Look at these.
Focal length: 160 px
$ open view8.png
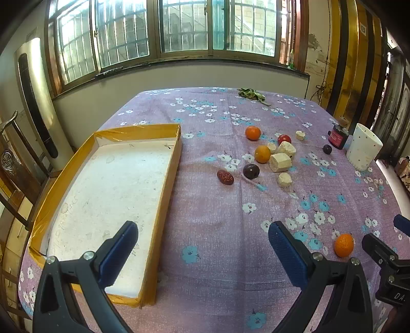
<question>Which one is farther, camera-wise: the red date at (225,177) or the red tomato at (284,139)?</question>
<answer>red tomato</answer>
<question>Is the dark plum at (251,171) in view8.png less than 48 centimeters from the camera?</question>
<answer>yes</answer>
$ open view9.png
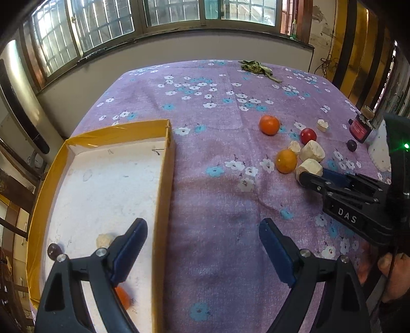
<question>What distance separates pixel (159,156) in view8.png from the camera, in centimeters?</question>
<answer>29.9</answer>
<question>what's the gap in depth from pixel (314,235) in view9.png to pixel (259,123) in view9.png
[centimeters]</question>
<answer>9.1</answer>
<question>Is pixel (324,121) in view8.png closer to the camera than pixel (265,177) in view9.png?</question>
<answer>no</answer>
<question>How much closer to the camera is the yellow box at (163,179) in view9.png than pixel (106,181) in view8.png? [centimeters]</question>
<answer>9.1</answer>
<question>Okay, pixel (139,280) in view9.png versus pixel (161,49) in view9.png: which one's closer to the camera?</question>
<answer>pixel (139,280) in view9.png</answer>
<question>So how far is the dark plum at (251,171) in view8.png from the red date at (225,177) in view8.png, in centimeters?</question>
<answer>4.5</answer>
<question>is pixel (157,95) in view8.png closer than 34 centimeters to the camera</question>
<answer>no</answer>
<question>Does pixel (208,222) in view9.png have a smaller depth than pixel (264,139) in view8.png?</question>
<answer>yes</answer>
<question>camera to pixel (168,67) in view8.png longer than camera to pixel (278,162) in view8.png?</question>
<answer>yes</answer>
